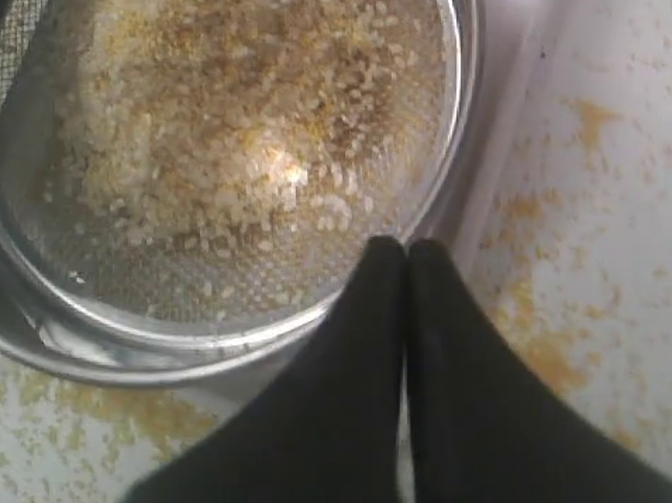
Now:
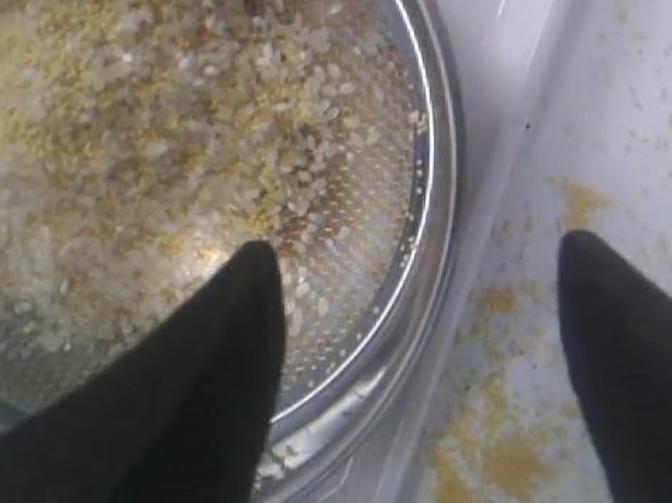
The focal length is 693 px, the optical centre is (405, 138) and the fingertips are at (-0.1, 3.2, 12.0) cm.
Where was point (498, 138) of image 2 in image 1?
[516, 62]
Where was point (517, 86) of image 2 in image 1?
[531, 15]
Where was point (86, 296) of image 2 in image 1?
[173, 185]
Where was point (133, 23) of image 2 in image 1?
out of view
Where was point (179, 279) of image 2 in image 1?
[249, 175]
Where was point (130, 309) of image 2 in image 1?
[206, 201]
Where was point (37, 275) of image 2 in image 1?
[135, 164]
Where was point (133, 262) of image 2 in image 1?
[214, 152]
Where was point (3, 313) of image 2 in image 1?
[99, 211]
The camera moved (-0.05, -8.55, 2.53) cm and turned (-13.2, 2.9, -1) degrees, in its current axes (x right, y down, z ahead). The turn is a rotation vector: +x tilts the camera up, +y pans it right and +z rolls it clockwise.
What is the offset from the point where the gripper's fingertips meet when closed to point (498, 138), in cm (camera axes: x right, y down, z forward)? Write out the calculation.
Same point in image 1: (516, 62)
Lens distortion: small
With the camera's turn undone = (516, 62) rotated by (13.2, -2.9, 1) degrees = (488, -104)
Disparity in y = -104 - 138 = -242 px
Pixels from centre = -104 - 138 = -242 px
Depth = (focal length · move down - pixels from centre · move ahead) / disparity = (693 · (-8.55) - (-242) · 2.53) / (-242) = (-5925.15 - (-612.26)) / (-242) = -5312.89 / (-242) = 22.0 cm
Right of the camera = (x - centre x) · depth / focal length = (498 - 405) · 22.0 / 693 = 3.0 cm
Down from the camera = (y - centre y) · depth / focal length = (138 - 138) · 22.0 / 693 = 0.0 cm
Offset = (right, down, depth) - fingertips = (3.0, 0.0, 22.0) - (-0.1, 3.2, 12.0) = (3.1, -3.2, 10.0) cm
If I closed now, would that point be between the fingertips? no
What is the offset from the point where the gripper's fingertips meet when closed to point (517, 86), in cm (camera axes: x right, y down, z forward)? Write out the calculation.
Same point in image 1: (531, 15)
Lens distortion: small
With the camera's turn undone = (531, 15) rotated by (13.2, -2.9, 1) degrees = (506, -156)
Disparity in y = -156 - 86 = -242 px
Pixels from centre = -156 - 138 = -294 px
Depth = (focal length · move down - pixels from centre · move ahead) / disparity = (693 · (-8.55) - (-294) · 2.53) / (-242) = (-5925.15 - (-743.82)) / (-242) = -5181.33 / (-242) = 21.4 cm
Right of the camera = (x - centre x) · depth / focal length = (517 - 405) · 21.4 / 693 = 3.5 cm
Down from the camera = (y - centre y) · depth / focal length = (86 - 138) · 21.4 / 693 = -1.6 cm
Offset = (right, down, depth) - fingertips = (3.5, -1.6, 21.4) - (-0.1, 3.2, 12.0) = (3.6, -4.8, 9.4) cm
If I closed now, would that point be between the fingertips? no
